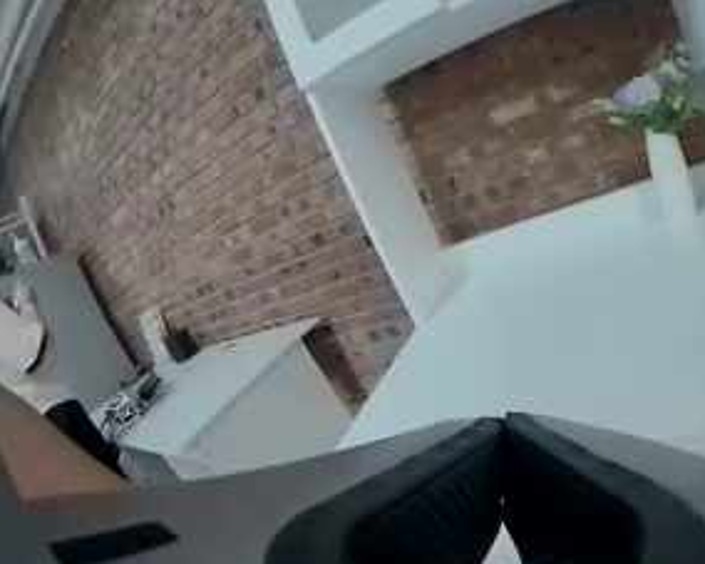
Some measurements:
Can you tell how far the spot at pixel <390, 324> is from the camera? 118.6 centimetres.
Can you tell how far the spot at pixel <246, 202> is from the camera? 126.8 centimetres.
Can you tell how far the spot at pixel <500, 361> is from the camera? 50.5 centimetres.
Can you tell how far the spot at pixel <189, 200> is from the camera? 141.5 centimetres.
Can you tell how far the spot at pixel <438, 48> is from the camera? 66.4 centimetres.
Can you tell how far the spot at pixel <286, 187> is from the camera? 115.8 centimetres.
